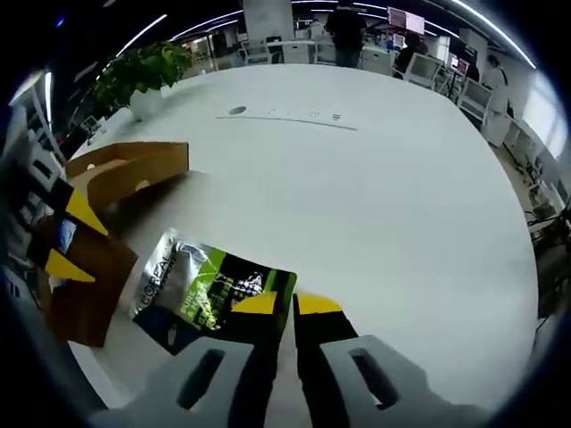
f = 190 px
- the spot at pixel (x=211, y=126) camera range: 33.5 cm
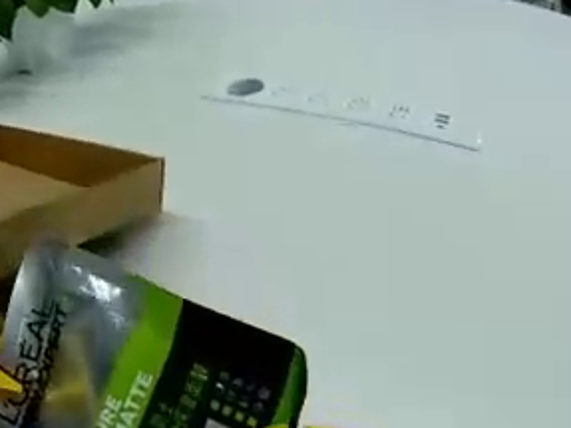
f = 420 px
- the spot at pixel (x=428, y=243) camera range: 27.3 cm
